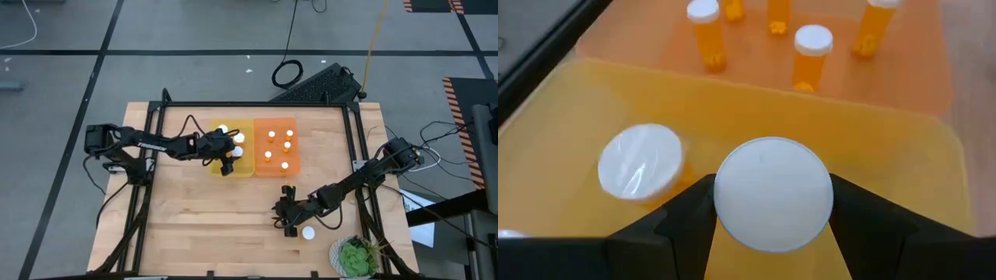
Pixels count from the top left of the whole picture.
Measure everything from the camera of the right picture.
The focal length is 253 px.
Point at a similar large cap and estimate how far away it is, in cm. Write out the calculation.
Pixel: (642, 162)
Endpoints: (598, 162), (682, 162)
Apparent size = 682 - 598 = 84 px
True size ~ 4.4 cm
Distance = focal length * true size / apparent size = 253 * 4.4 / 84 = 13.3 cm
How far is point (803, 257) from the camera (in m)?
0.16
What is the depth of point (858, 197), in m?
0.08
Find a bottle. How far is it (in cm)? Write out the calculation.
Pixel: (772, 193)
Endpoints: (773, 137), (773, 252)
Apparent size = 252 - 137 = 115 px
True size ~ 4.2 cm
Distance = focal length * true size / apparent size = 253 * 4.2 / 115 = 9.2 cm
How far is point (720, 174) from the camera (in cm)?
9.7
